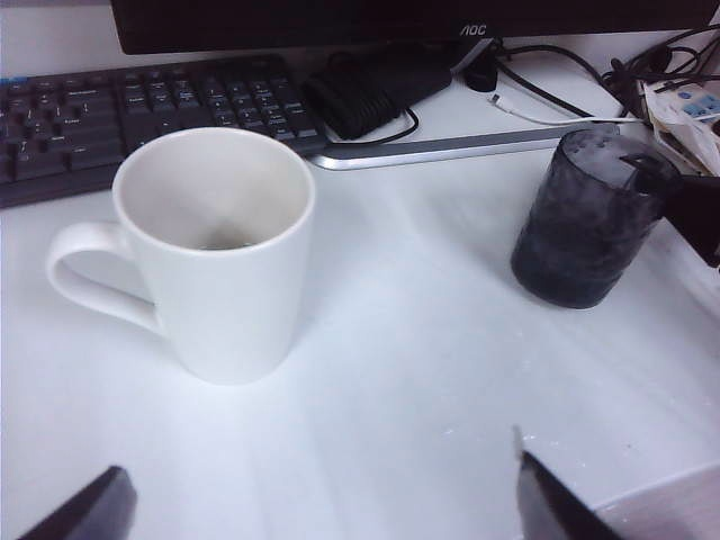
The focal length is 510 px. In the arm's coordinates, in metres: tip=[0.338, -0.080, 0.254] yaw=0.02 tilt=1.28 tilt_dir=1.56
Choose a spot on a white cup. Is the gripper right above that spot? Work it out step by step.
White cup: at (219, 253)
Spot straight below the gripper: below the picture
Offset right in the picture ≈ -0.046 m
Offset up in the picture ≈ 0.105 m
Picture right, in the arm's axes = (cos(yaw), sin(yaw)) = (cos(0.02), sin(0.02)) = (1.000, 0.020)
Picture up, in the arm's axes = (-sin(yaw), cos(yaw)) = (-0.020, 1.000)
Move = offset right * picture right + offset up * picture up = -0.046 * (1.000, 0.020) + 0.105 * (-0.020, 1.000) = (-0.048, 0.104) m
Goal = tip + move = (0.338, -0.080) + (-0.048, 0.104) = (0.290, 0.024) m
Distance to move = sqrt((-0.048)^2 + 0.104^2) = 0.115 m
Lined up (within 0.02 m)? 0.115 >= 0.02, so no
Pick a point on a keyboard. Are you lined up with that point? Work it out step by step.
Keyboard: at (147, 113)
Spot straight below the gripper: below the picture
Offset right in the picture ≈ -0.154 m
Offset up in the picture ≈ 0.323 m
Picture right, in the arm's axes = (cos(yaw), sin(yaw)) = (cos(0.02), sin(0.02)) = (1.000, 0.020)
Picture up, in the arm's axes = (-sin(yaw), cos(yaw)) = (-0.020, 1.000)
Move = offset right * picture right + offset up * picture up = -0.154 * (1.000, 0.020) + 0.323 * (-0.020, 1.000) = (-0.160, 0.320) m
Goal = tip + move = (0.338, -0.080) + (-0.160, 0.320) = (0.178, 0.240) m
Distance to move = sqrt((-0.160)^2 + 0.320^2) = 0.358 m
Lined up (within 0.02 m)? 0.358 >= 0.02, so no
